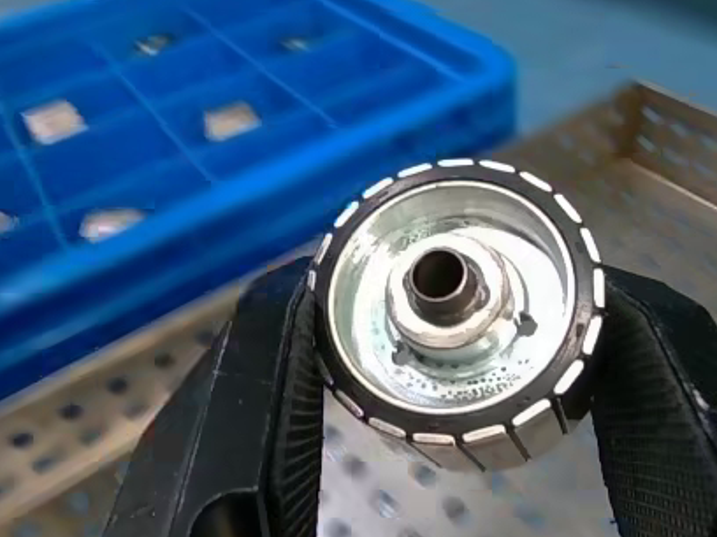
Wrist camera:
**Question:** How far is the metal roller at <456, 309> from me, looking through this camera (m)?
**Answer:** Roughly 0.084m from the viewpoint.

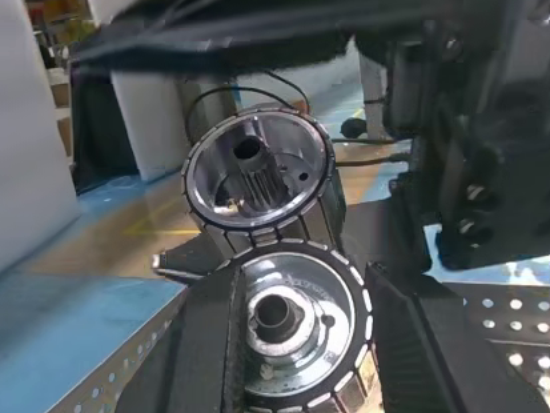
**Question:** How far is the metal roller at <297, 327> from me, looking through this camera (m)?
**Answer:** Roughly 0.094m from the viewpoint.

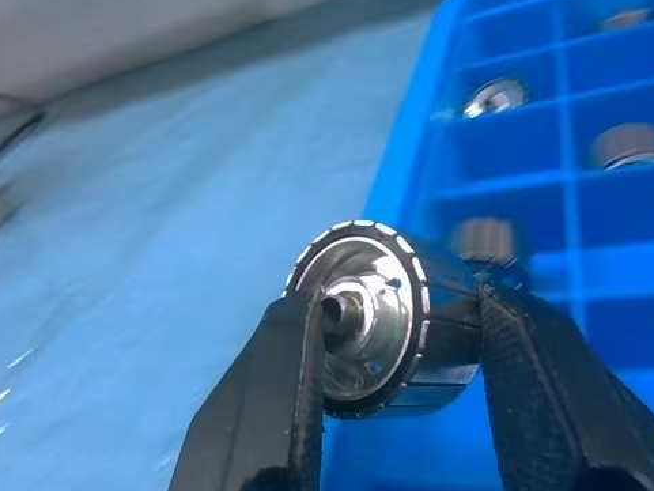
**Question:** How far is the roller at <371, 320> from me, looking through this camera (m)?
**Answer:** Roughly 0.092m from the viewpoint.

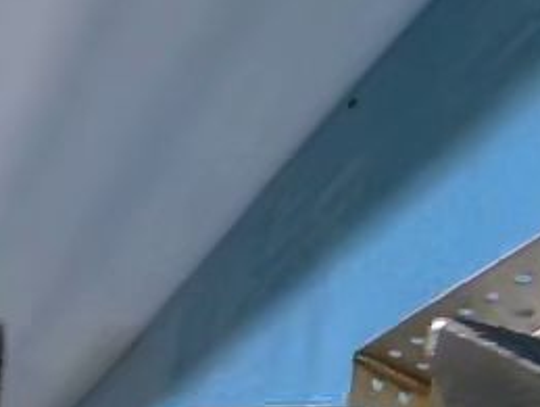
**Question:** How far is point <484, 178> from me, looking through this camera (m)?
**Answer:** Roughly 0.435m from the viewpoint.

